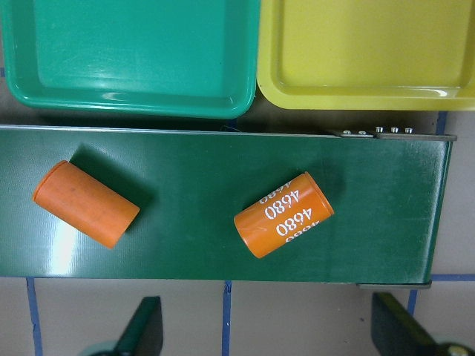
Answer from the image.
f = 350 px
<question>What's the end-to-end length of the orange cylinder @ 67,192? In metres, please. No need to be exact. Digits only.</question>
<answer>0.08</answer>
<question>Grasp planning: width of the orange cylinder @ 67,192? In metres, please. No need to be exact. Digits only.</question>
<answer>0.05</answer>
